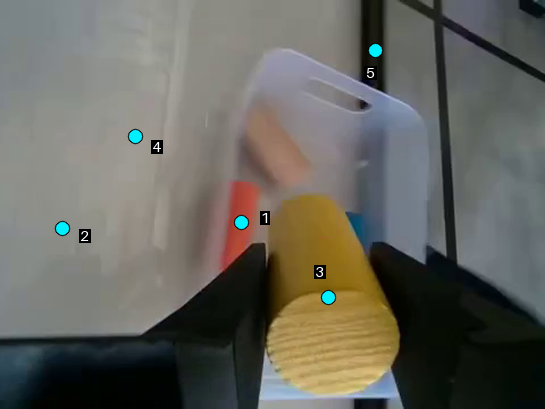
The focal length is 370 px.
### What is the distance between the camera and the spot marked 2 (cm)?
23.0

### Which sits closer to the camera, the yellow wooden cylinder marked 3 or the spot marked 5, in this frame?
yellow wooden cylinder marked 3

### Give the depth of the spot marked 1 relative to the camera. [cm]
25.4

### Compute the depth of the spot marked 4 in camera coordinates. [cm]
26.1

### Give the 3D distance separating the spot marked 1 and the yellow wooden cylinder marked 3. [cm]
18.2

